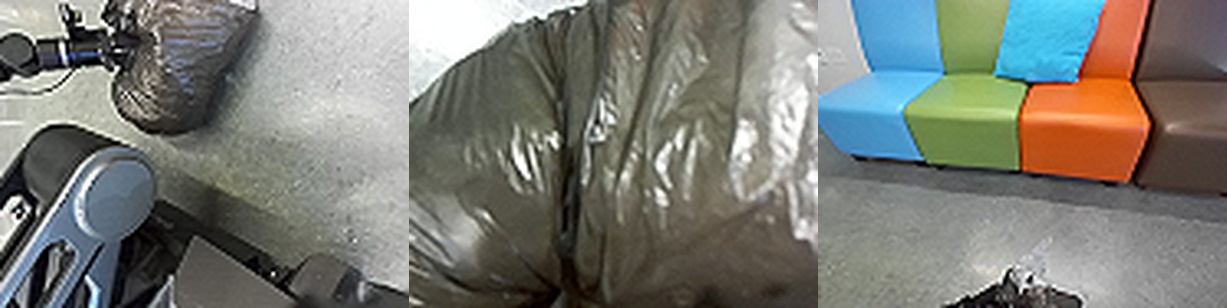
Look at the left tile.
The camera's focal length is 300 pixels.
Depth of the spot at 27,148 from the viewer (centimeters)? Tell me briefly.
In this image, the depth of the spot at 27,148 is roughly 45.2 centimeters.
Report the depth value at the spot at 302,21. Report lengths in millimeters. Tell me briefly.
From the viewpoint of this photo, the spot at 302,21 is 466 millimeters away.
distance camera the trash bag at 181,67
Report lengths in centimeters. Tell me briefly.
The z-distance from the camera to the trash bag at 181,67 is 51.4 centimeters.
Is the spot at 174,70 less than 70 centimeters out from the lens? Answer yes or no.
Yes
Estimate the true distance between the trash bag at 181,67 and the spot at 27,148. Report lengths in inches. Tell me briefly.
The estimated distance from the spot at 27,148 to the trash bag at 181,67 is 10.6 inches.
